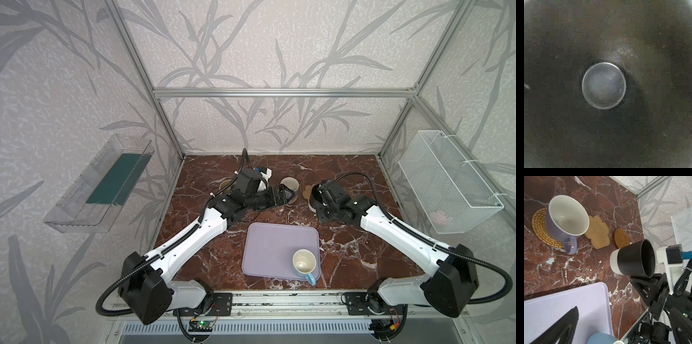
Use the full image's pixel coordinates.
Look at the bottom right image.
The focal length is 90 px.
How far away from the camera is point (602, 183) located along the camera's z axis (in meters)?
0.451

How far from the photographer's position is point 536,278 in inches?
10.35

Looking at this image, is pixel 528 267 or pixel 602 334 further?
pixel 602 334

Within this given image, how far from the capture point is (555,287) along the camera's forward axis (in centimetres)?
28.2

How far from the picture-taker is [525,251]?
25.7cm

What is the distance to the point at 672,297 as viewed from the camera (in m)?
0.178

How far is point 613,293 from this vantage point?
0.400 metres

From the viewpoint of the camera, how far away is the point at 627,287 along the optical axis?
455mm

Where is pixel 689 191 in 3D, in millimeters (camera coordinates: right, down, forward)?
(466, -368, 471)

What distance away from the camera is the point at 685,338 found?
0.067 m

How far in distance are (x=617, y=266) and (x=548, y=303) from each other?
0.193 m

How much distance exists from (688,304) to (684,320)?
140mm

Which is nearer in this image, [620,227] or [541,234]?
[541,234]

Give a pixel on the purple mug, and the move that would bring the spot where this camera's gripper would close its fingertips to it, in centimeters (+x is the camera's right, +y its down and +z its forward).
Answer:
[565, 219], offset (-13.9, -16.3, 21.4)

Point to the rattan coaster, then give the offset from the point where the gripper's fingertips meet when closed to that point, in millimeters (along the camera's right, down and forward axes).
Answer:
[539,234], offset (-187, -112, 181)

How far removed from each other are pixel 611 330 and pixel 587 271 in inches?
8.91

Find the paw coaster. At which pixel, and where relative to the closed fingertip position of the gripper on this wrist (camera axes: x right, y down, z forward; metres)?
[597,234], offset (-0.052, -0.142, 0.291)

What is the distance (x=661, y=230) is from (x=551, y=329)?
723 millimetres

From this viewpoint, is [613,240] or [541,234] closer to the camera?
[541,234]

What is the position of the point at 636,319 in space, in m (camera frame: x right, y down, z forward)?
(0.148, 0.287, 0.466)

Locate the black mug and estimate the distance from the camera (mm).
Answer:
(632, 261), 207 mm

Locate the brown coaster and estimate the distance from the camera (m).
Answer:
(621, 238), 0.466 m
